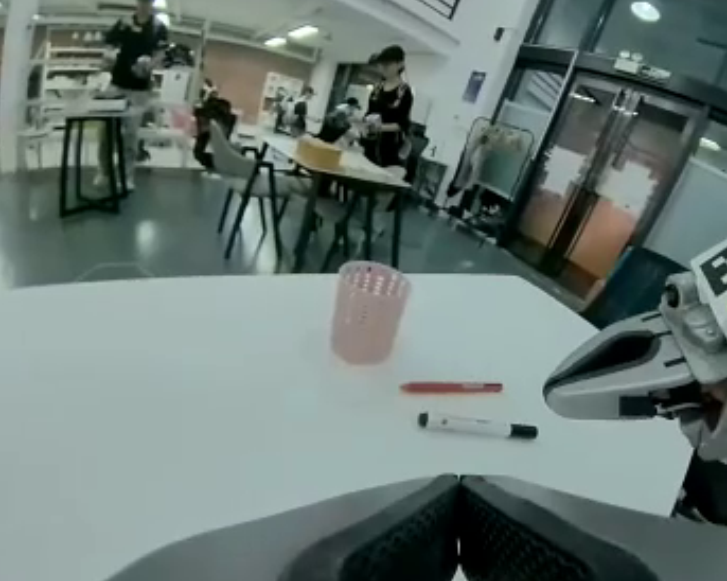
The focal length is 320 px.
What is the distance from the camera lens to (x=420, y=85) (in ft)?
16.227

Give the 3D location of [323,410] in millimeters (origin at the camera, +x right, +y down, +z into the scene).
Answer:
(-45, 123, 329)

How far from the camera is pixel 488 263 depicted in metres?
3.444

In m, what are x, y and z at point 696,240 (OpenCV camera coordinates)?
(3.246, -0.604, 2.108)

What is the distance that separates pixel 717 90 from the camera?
1.686 metres

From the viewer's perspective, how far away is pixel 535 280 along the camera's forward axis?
10.840 feet

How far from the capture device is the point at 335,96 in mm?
5508

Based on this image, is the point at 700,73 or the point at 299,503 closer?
the point at 299,503

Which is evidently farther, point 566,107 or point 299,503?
point 566,107

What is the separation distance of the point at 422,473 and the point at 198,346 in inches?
11.26

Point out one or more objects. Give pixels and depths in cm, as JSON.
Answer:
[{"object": "marker", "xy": [477, 427], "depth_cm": 32.2}]

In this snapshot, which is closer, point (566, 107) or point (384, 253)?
point (384, 253)

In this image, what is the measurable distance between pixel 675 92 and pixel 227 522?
172.17 inches

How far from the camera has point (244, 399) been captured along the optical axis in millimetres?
322

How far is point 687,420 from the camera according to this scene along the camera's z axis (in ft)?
0.451

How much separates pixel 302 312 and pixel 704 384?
462 millimetres

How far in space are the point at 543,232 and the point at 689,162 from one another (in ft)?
6.274

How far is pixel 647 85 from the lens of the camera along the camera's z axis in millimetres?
2324
